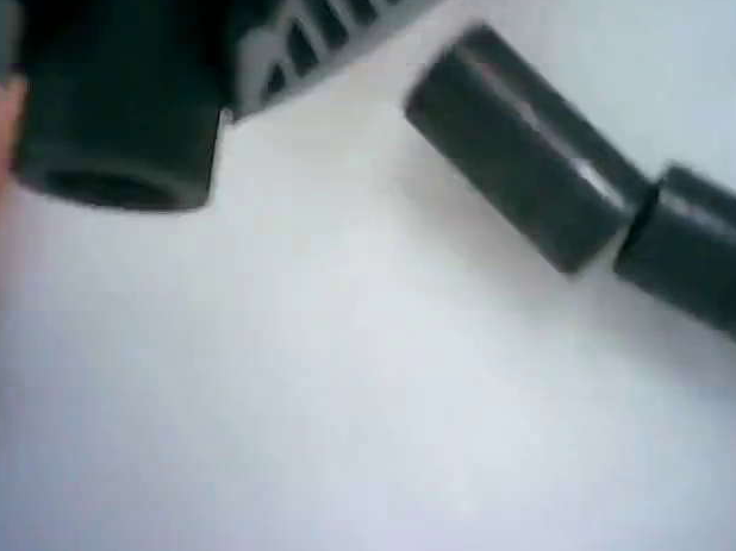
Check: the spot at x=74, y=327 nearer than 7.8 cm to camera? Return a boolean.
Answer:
False
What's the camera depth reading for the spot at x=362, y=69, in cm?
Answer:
21.0 cm
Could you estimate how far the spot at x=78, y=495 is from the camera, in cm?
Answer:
19.3 cm
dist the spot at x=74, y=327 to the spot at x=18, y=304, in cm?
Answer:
2.0 cm
